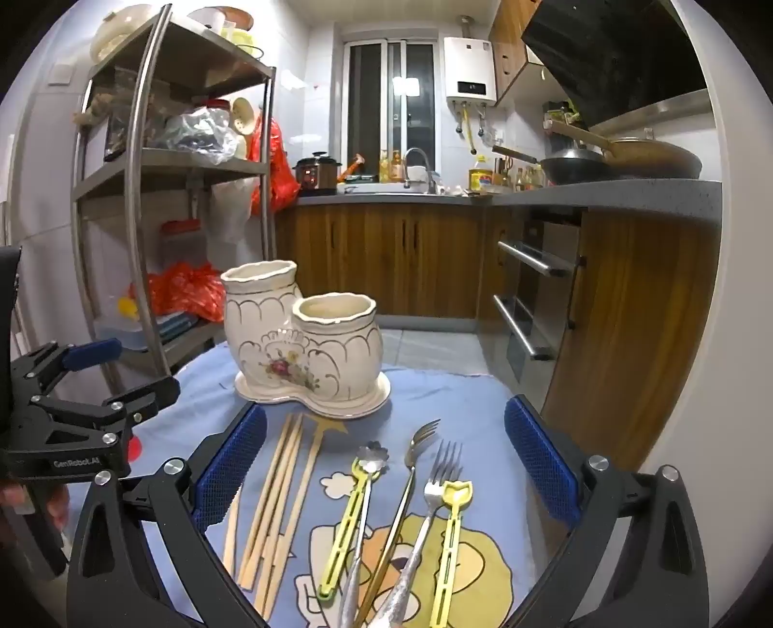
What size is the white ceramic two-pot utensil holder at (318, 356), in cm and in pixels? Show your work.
Actual span ≈ 15.2 cm
Edges: (291, 262), (316, 411)
Span in the image = sqrt((316 - 291)^2 + (411 - 262)^2) = 151 px
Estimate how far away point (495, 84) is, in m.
1.45
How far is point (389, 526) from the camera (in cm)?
17.9
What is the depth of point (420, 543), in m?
0.16
